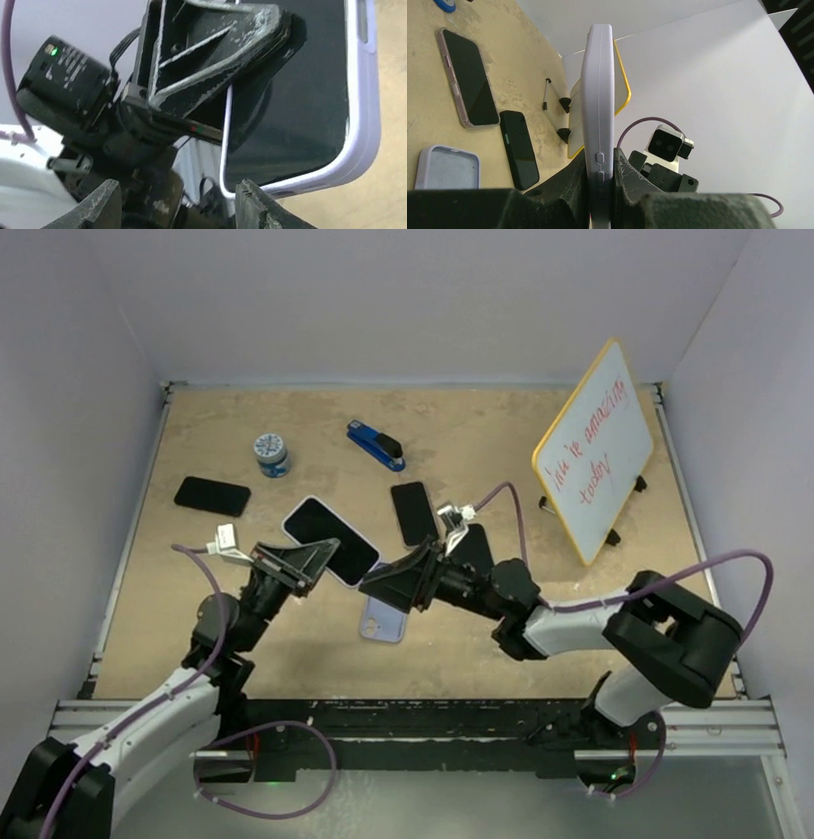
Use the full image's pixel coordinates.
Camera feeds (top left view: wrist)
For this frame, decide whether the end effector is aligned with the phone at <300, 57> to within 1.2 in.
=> No.
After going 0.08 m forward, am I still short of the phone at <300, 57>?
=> No.
